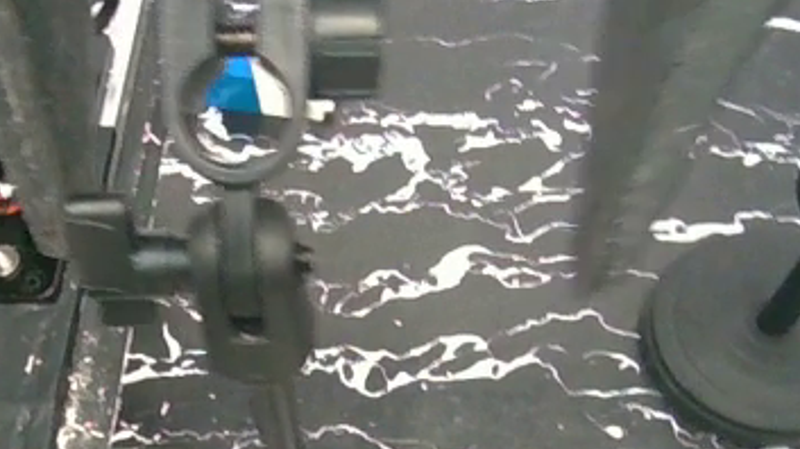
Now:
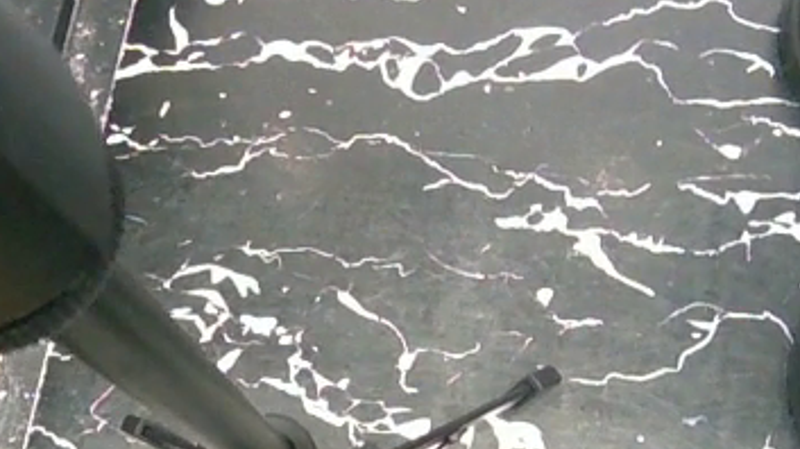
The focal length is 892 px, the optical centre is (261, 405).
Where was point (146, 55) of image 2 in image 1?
[146, 363]
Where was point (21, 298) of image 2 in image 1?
moved
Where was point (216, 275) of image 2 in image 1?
out of view
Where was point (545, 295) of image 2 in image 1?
out of view
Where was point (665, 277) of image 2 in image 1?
out of view
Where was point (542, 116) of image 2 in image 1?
[469, 408]
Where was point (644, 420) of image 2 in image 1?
out of view
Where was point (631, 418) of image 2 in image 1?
out of view
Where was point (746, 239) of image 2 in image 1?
out of view
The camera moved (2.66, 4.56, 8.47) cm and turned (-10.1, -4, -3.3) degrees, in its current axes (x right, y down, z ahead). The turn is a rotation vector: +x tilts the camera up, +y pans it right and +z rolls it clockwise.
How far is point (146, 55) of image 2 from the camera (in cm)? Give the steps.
In image 1: (146, 363)
Lens distortion: small
Corrected for the turn = (146, 363) rotated by (10.1, 4, 3.3) degrees = (214, 198)
Parallax in y = 198 - 55 = 143 px
Pixels from centre = 198 - 405 = -207 px
Depth = (focal length * move down - pixels from centre * move ahead) / parallax = (892 * 4.56 - (-207) * 8.47) / 143 = (4067.52 - (-1753.29)) / 143 = 5820.81 / 143 = 40.7 cm
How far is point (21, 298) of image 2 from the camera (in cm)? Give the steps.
In image 1: it moved, so can't triangulate
Depth by eye ~ 6.0 cm
